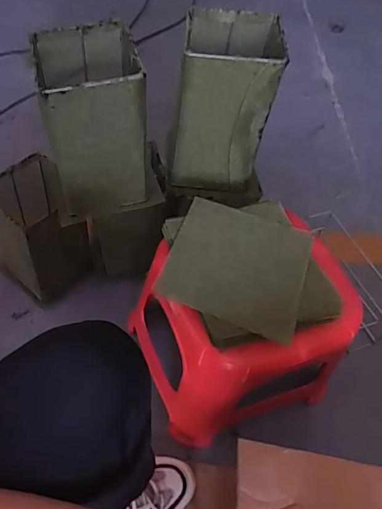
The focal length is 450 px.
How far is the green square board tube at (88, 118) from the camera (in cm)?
70.6
